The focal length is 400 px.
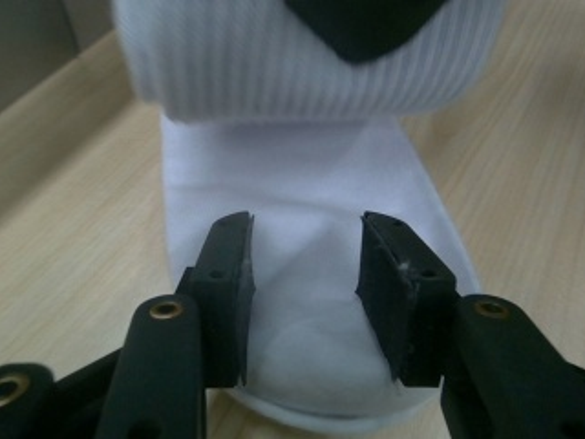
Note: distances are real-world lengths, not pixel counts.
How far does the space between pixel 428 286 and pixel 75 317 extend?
0.091m

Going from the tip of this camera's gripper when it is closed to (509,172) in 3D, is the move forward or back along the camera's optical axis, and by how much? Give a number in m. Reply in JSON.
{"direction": "forward", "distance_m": 0.039}

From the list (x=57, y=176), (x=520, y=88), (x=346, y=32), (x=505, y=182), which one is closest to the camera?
(x=346, y=32)

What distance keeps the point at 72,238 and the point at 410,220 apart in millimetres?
101

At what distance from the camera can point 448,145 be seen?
0.154 m

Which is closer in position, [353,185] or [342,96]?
[342,96]

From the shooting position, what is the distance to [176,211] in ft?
0.399

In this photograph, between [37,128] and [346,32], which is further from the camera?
[37,128]

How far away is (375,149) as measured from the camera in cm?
13.4

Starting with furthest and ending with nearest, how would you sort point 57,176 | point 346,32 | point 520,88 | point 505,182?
point 520,88 → point 505,182 → point 57,176 → point 346,32

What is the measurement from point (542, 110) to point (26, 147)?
0.656 feet

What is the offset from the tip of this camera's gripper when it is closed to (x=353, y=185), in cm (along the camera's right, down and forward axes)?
(1.6, -1.8, 1.0)

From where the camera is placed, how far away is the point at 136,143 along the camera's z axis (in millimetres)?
133

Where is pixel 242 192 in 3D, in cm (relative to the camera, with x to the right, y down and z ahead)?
(-1.5, -0.8, 11.7)

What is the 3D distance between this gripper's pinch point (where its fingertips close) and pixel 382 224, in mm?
31

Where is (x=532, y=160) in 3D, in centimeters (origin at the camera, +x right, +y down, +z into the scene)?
(9.2, -2.3, 15.8)

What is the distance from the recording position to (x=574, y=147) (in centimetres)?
16.5

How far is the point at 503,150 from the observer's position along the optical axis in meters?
0.158

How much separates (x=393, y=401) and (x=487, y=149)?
0.359ft

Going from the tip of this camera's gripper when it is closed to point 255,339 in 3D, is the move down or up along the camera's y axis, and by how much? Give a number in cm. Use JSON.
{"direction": "down", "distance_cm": 1.9}

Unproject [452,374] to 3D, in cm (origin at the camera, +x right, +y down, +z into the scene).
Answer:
(2.7, 2.6, 6.8)

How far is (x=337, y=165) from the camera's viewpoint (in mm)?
127

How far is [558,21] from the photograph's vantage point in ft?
0.676

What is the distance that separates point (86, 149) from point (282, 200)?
7.0cm

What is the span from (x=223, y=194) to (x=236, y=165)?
0.49 inches

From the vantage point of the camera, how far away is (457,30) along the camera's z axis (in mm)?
77

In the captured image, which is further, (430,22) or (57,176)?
(57,176)
